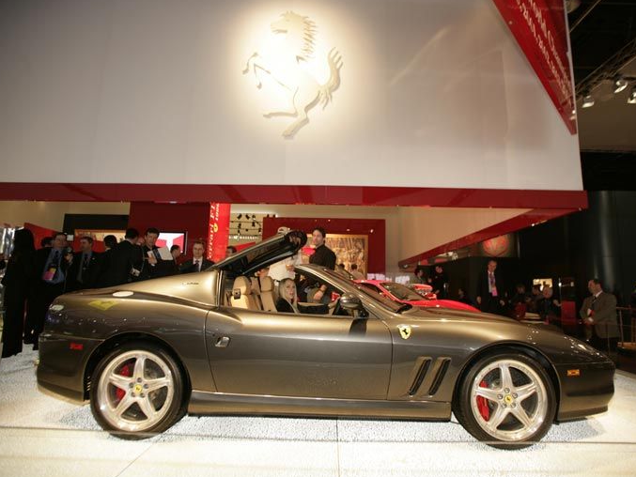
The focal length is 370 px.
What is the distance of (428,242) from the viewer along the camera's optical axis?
1008cm

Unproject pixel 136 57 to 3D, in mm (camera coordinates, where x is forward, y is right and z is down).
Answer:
(5192, -2557, -2551)

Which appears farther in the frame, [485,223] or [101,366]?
[485,223]

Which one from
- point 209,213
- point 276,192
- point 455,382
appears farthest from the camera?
point 209,213

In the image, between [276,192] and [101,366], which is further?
[276,192]

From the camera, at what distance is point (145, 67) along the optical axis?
5148mm

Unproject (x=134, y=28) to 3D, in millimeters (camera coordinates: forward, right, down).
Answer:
(5279, -2626, -3011)

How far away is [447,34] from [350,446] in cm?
533

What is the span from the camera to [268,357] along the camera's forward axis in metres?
2.11

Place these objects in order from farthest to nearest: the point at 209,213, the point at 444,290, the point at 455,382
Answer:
the point at 444,290, the point at 209,213, the point at 455,382

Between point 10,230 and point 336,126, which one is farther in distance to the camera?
point 10,230

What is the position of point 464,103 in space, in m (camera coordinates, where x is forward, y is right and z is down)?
(4.96, 1.99, -1.83)

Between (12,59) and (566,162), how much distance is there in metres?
7.84

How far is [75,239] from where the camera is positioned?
1042 centimetres

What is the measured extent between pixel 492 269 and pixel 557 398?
16.2 feet

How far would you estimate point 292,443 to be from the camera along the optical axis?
1984 mm

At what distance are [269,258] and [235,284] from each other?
34cm

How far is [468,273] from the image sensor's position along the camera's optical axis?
12912 millimetres

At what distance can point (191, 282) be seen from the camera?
2.48 m

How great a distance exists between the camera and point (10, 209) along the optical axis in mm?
7960

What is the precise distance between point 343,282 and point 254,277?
84 cm

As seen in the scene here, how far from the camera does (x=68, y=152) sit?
4953mm

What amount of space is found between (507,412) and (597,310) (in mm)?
4458
